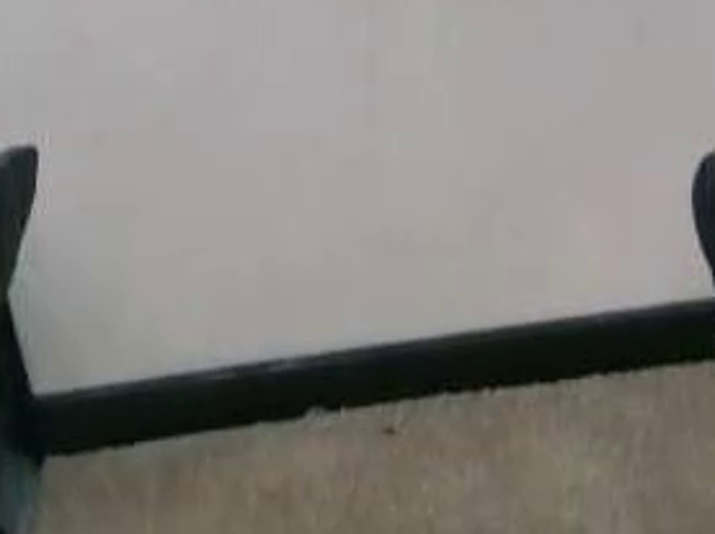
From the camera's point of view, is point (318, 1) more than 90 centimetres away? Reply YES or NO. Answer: NO
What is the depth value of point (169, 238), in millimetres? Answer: around 735 millimetres
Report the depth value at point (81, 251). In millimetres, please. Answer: around 729 millimetres
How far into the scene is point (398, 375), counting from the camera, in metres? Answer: around 0.828 metres
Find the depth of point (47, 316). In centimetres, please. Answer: around 75.3 centimetres
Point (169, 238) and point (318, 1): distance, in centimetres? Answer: around 21.2 centimetres
